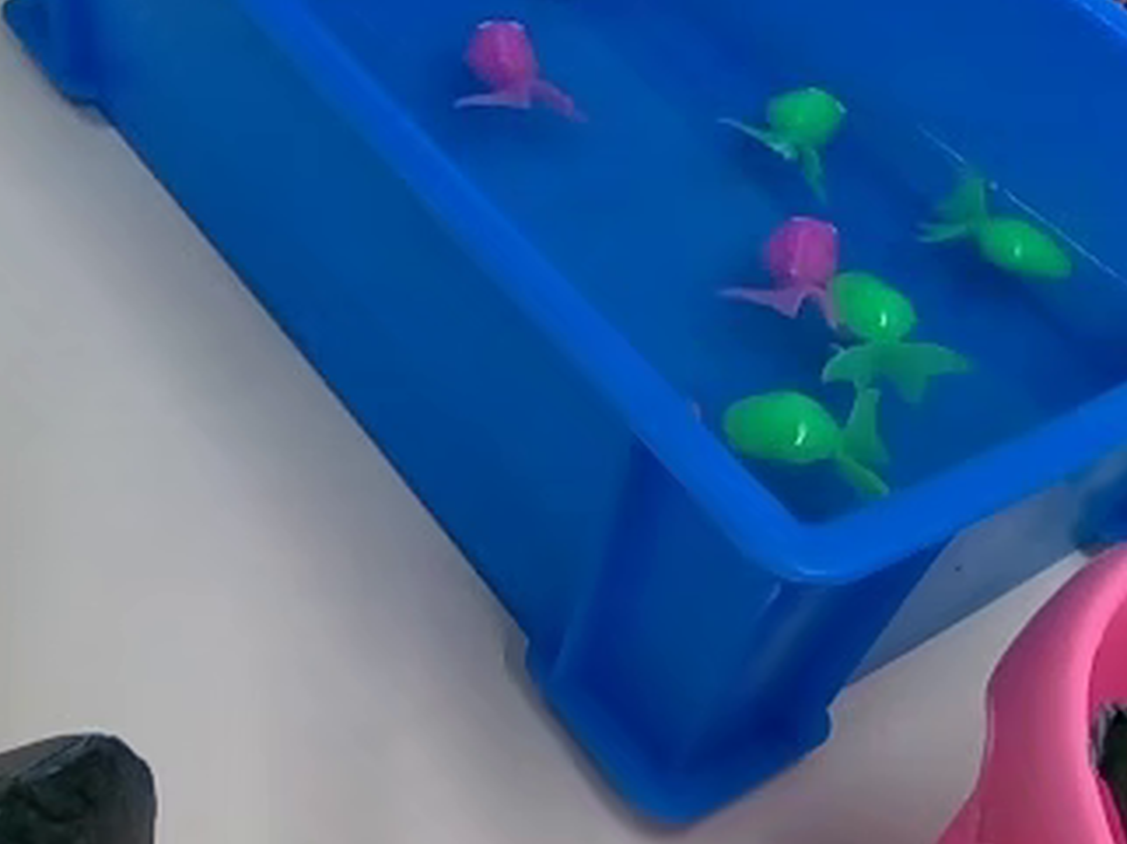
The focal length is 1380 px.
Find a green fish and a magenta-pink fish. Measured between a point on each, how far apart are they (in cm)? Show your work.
Green fish: at (1013, 243), depth ≈ 35.0 cm
Magenta-pink fish: at (803, 250), depth ≈ 33.6 cm
Offset across the image ≈ 5.7 cm
Depth offset = 35.0 - 33.6 = 1.4 cm
Distance = sqrt(offset across the image^2 + depth offset^2) = sqrt(5.7^2 + 1.4^2) = 5.9 cm
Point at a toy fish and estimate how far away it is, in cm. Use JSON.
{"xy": [771, 425], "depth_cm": 30.5}
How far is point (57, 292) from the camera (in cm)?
32.0
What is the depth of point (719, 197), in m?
0.36
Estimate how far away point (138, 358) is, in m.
0.31
